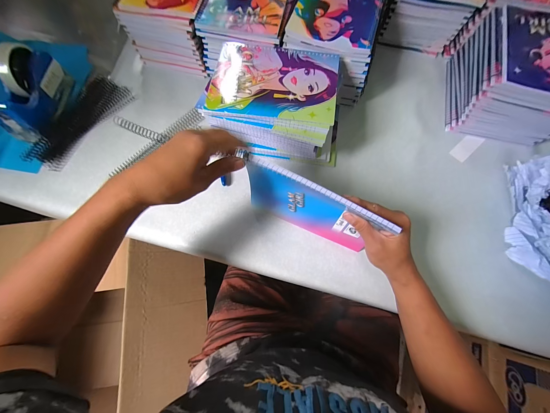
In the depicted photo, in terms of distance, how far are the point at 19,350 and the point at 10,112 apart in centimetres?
40.9

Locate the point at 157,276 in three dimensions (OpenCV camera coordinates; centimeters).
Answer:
(-26.6, 15.9, 52.4)

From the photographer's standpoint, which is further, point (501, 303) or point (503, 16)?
point (503, 16)

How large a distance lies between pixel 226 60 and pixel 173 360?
58.4 centimetres

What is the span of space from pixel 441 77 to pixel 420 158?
22.4 cm

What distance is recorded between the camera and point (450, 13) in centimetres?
46.2

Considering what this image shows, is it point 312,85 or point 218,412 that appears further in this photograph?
point 312,85

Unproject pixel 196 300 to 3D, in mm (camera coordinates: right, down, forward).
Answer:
(-186, 223, 551)

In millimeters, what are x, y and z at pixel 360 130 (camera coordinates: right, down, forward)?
(173, -154, 469)

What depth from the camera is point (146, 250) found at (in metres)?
0.533

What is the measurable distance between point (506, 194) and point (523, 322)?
20.1cm

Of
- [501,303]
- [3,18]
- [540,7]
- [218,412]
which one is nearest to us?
[218,412]

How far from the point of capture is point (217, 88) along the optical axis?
0.366 meters

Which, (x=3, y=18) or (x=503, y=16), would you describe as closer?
(x=503, y=16)

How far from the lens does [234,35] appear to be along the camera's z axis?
405mm

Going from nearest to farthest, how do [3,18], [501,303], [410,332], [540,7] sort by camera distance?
[410,332]
[501,303]
[540,7]
[3,18]

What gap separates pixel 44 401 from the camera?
168mm

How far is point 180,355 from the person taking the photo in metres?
0.493

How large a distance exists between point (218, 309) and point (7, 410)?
368 millimetres

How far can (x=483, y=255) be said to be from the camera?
1.245ft

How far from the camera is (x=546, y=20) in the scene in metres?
0.401

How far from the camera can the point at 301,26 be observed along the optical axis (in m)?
0.396

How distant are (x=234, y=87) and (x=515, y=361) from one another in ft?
2.887
